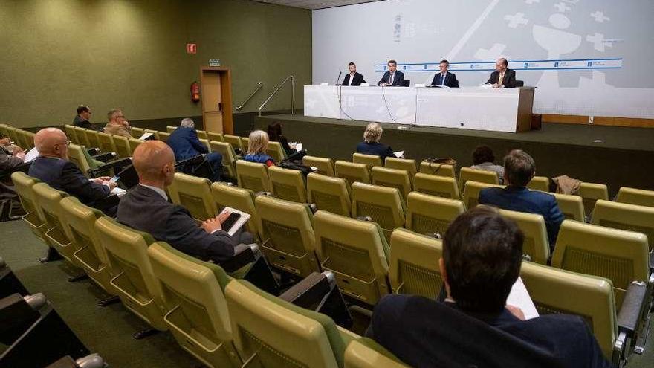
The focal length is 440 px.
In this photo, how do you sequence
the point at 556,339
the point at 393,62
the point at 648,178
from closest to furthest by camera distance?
the point at 556,339
the point at 648,178
the point at 393,62

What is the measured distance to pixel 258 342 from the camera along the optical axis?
1337 millimetres

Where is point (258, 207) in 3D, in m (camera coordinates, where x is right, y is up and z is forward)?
(-0.42, -0.14, 2.68)

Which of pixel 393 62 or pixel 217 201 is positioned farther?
pixel 393 62

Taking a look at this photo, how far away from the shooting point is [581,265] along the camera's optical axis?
219cm

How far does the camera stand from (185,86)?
10.5 meters

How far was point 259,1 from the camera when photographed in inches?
448

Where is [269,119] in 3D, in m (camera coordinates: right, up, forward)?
(-1.27, 1.42, 9.70)

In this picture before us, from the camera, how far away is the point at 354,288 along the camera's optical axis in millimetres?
2385

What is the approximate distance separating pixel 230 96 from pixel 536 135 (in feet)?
24.3

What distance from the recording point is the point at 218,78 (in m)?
11.2

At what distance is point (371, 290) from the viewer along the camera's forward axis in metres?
2.29

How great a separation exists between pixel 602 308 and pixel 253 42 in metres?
11.2

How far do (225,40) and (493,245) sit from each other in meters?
11.0

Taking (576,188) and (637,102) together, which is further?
(637,102)

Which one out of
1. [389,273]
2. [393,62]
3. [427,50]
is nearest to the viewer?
[389,273]

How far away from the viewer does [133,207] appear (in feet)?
7.28

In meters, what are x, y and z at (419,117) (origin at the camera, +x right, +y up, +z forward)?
(1.63, 1.16, 7.75)

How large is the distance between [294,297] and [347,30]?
36.5ft

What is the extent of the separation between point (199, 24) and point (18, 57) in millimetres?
3826

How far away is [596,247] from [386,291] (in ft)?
3.30

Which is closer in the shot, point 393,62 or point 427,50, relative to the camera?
point 393,62

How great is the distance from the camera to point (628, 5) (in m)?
7.55
